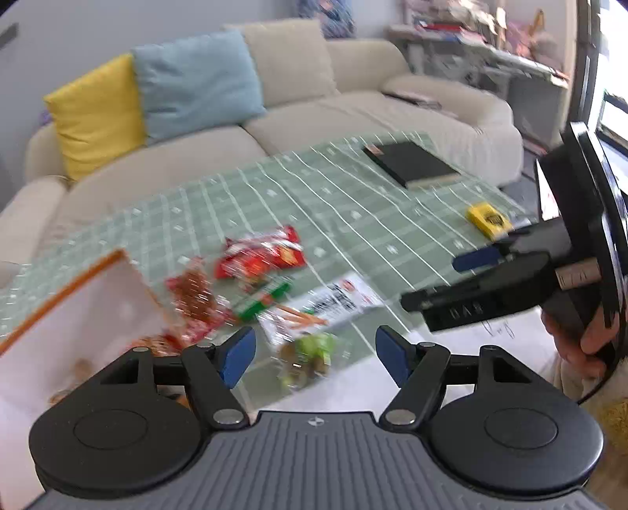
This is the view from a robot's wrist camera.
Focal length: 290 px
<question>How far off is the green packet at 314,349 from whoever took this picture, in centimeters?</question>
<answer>Measured from the camera, the green packet at 314,349 is 25.7 centimeters away.</answer>
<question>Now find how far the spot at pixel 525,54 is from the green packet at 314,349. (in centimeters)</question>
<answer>The real-world distance between the green packet at 314,349 and the spot at pixel 525,54 is approximately 228.0 centimeters.</answer>
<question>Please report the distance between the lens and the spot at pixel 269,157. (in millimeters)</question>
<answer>From where the picture was taken, the spot at pixel 269,157 is about 695 millimeters away.</answer>
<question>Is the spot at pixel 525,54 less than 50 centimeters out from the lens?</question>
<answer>Nope.</answer>
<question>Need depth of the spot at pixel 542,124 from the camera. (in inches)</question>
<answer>Relative to the camera, the spot at pixel 542,124 sits at a depth of 60.9 inches.</answer>
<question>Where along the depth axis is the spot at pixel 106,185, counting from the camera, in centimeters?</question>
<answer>Measured from the camera, the spot at pixel 106,185 is 68.6 centimeters away.</answer>
